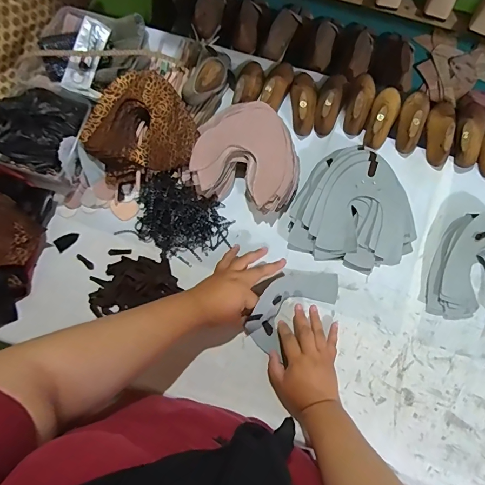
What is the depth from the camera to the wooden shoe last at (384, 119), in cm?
70.2
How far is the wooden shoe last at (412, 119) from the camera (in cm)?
70.4
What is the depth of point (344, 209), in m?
0.617
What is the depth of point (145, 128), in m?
0.619
